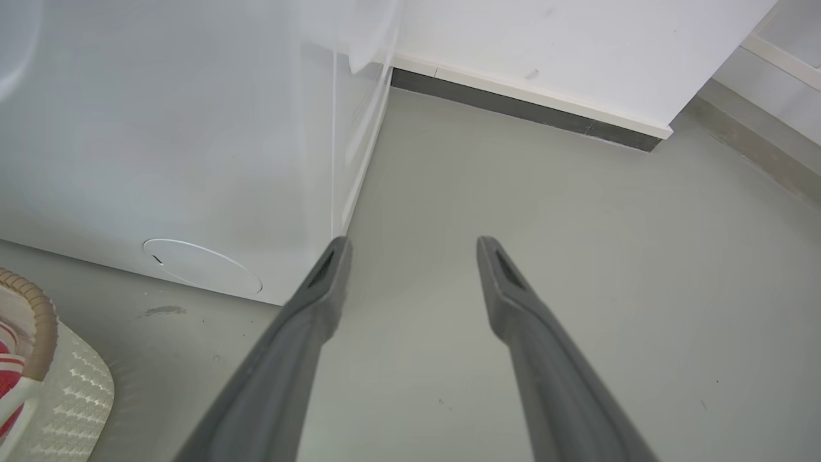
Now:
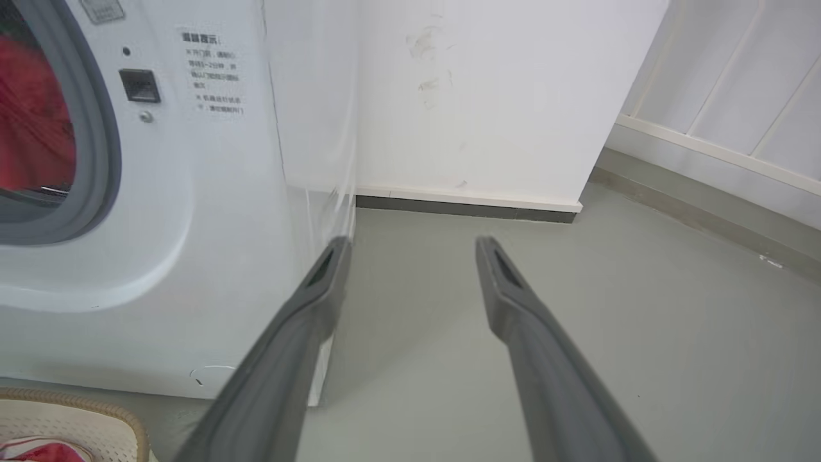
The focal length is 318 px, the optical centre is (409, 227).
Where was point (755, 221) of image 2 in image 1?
out of view
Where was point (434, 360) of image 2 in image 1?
[469, 283]
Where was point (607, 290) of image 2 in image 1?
[685, 238]
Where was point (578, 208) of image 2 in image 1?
[666, 133]
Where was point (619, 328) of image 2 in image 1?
[694, 285]
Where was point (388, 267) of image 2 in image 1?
[422, 164]
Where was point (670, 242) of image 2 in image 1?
[759, 197]
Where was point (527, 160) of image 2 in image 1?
[628, 53]
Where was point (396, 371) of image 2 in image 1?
[421, 289]
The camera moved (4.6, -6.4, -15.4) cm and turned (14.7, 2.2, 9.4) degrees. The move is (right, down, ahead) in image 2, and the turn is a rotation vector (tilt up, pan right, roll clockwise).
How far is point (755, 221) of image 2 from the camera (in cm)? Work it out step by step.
Match in image 1: out of view, so can't triangulate
Estimated depth ≈ 104.1 cm
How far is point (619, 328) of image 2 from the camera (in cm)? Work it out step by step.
Match in image 1: (694, 285)
Lens distortion: too large to triangulate
Estimated depth ≈ 69.3 cm
